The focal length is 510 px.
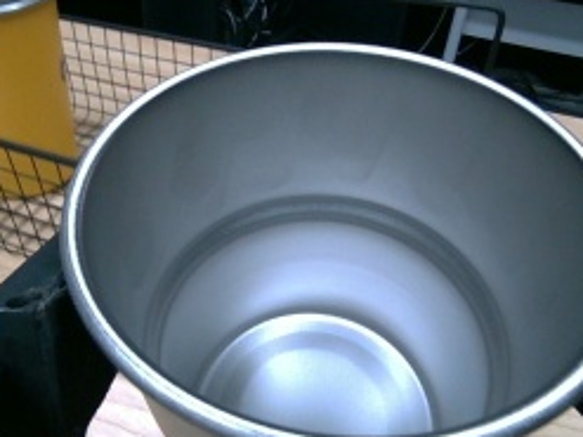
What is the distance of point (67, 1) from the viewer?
144.4 centimetres

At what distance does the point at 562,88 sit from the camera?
6.296ft

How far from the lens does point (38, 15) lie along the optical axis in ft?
0.819

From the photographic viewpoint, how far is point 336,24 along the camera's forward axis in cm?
180.4

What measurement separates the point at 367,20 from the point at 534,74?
742 millimetres

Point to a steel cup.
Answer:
(350, 282)

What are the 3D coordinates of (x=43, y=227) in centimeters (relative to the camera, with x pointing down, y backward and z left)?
(0.5, -28.8, 14.1)

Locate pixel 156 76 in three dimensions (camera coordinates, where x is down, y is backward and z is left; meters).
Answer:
(-0.123, -0.443, 0.117)

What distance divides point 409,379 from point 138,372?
0.074m

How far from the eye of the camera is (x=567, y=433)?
0.685 ft

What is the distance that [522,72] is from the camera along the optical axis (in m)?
1.971

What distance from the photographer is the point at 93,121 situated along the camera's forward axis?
379mm

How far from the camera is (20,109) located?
267 mm

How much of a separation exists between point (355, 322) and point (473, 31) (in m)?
1.723
